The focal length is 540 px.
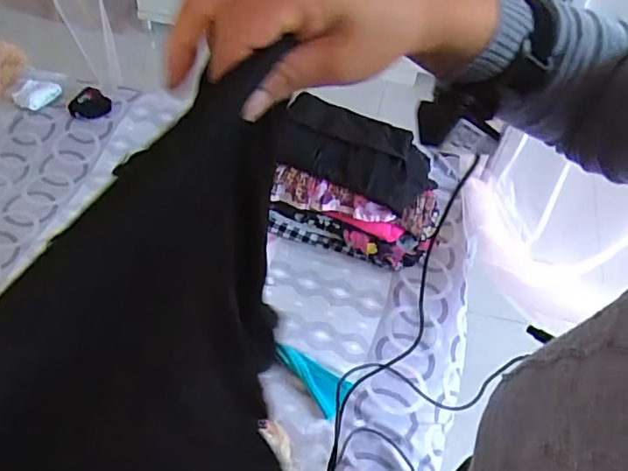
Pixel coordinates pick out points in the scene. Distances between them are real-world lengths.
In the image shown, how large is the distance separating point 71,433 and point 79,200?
28.03 inches

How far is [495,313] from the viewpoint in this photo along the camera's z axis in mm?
1004

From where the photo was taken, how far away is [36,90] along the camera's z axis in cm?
127.1

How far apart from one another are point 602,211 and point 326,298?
0.489m

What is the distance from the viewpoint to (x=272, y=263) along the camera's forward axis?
1.026 metres

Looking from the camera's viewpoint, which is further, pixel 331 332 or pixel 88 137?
pixel 88 137

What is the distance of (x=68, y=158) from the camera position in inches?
47.27

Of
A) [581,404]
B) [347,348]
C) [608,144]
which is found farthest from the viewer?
[347,348]

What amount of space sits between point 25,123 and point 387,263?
0.916 meters

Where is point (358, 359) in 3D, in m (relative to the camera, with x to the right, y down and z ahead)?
(0.075, 0.209, 0.911)

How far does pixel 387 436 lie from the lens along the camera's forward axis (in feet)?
2.720

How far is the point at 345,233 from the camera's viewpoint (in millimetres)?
1008

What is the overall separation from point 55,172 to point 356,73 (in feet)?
3.564

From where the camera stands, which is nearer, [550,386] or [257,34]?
[550,386]

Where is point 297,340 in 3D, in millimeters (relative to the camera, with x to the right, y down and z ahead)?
(-29, 180, 930)

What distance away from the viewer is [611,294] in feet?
2.098

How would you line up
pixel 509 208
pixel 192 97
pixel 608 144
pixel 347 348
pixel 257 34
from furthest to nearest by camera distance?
pixel 509 208, pixel 347 348, pixel 608 144, pixel 192 97, pixel 257 34

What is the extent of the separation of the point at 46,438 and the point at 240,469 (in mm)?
187

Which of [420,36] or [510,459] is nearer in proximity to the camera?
[510,459]

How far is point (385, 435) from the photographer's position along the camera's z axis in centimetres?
82.9

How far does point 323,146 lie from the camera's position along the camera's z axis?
977 mm

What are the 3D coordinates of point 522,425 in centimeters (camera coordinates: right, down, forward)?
(8.3, 7.5, 21.4)

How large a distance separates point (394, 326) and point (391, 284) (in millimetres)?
86
